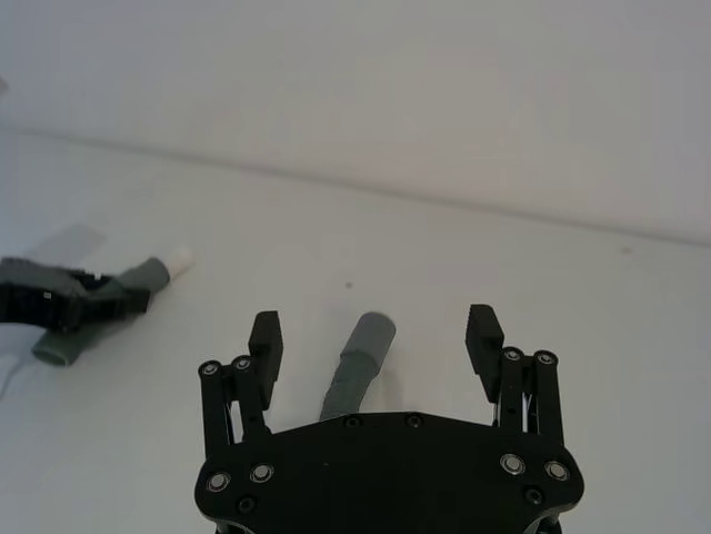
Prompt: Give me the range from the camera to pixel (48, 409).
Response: Around 273 millimeters.

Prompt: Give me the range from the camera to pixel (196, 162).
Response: Around 526 millimeters.

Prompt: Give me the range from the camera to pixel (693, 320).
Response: Around 356 millimeters.

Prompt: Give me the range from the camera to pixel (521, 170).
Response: Around 430 millimeters.

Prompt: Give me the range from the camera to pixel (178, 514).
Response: Around 229 millimeters.

